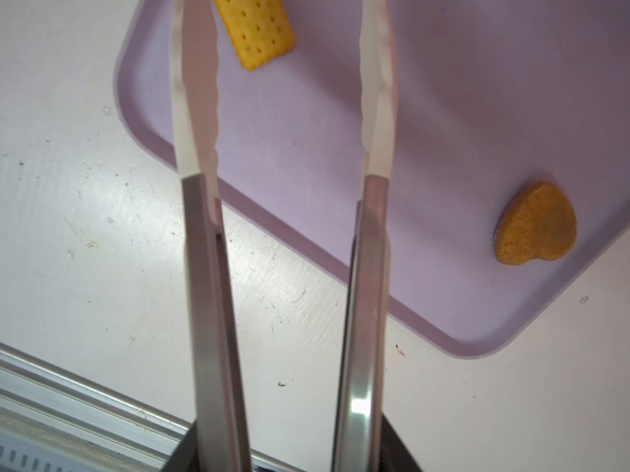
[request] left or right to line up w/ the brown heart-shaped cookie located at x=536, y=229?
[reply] From what I can see, right.
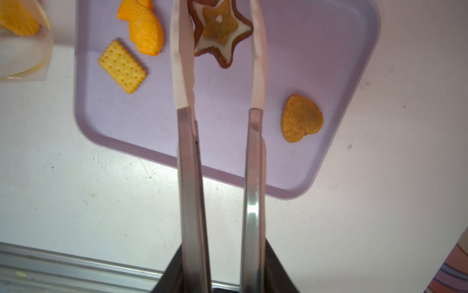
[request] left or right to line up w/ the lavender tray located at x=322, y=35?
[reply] From what I can see, right.
